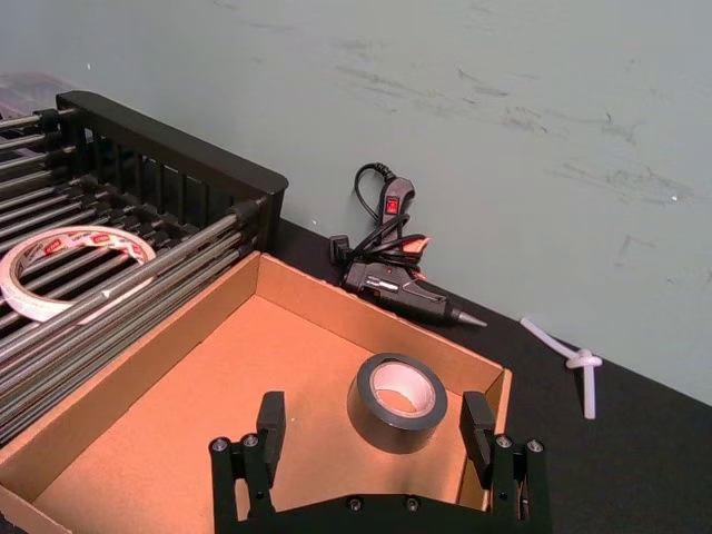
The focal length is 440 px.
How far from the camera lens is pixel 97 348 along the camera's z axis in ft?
0.71

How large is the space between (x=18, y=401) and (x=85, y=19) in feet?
1.39

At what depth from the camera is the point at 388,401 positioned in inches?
11.53

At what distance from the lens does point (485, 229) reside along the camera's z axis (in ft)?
1.21

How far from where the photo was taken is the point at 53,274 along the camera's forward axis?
29.7 centimetres

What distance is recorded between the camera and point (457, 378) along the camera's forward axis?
12.06 inches

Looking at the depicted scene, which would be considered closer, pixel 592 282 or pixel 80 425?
pixel 80 425

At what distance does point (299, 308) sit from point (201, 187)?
11.9 centimetres

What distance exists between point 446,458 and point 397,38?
297 millimetres

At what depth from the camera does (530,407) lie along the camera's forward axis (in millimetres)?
321

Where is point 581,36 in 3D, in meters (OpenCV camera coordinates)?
(0.144, -0.154, 0.280)

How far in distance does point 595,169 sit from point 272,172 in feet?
0.78

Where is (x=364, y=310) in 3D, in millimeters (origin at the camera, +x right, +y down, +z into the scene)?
(4, 26, 312)

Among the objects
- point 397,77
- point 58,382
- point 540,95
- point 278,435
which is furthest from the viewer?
point 397,77

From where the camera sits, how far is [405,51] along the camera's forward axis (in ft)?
1.08

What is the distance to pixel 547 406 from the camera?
325 millimetres

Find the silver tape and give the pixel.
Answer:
(397,399)

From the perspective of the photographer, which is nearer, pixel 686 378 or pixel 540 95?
pixel 540 95
